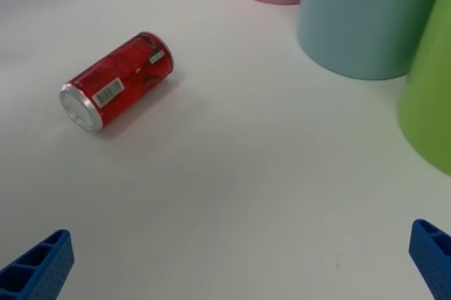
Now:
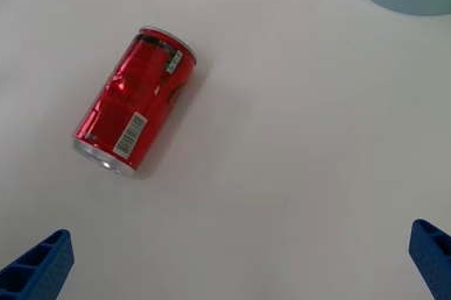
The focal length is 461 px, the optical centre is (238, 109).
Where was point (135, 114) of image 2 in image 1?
[117, 79]
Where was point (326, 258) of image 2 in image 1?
[238, 218]
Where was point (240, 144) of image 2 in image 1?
[191, 131]
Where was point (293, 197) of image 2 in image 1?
[222, 172]
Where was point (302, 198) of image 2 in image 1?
[229, 174]
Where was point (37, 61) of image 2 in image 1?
[50, 50]
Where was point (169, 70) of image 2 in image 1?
[151, 60]
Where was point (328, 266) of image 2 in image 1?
[237, 224]
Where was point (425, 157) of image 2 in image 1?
[334, 165]
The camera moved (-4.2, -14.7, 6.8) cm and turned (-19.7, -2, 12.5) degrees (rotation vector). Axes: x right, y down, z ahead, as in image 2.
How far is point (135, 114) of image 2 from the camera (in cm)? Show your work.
In image 1: (117, 79)
Lens distortion: small
With the camera's turn undone = (117, 79) rotated by (19.7, 2, -12.5) degrees = (104, -60)
Parallax in y = -60 - 114 = -174 px
Pixels from centre = -60 - 109 = -169 px
Depth = (focal length × move down - pixels from centre × move ahead) / parallax = (461 × (-14.7) - (-169) × 6.8) / (-174) = (-6776.7 - (-1149.2)) / (-174) = -5627.5 / (-174) = 32.3 cm
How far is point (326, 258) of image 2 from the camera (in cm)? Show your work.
In image 1: (238, 218)
Lens distortion: small
With the camera's turn undone = (238, 218) rotated by (19.7, 2, -12.5) degrees = (260, 54)
Parallax in y = 54 - 258 = -204 px
Pixels from centre = 54 - 109 = -55 px
Depth = (focal length × move down - pixels from centre × move ahead) / parallax = (461 × (-14.7) - (-55) × 6.8) / (-204) = (-6776.7 - (-374)) / (-204) = -6402.7 / (-204) = 31.4 cm
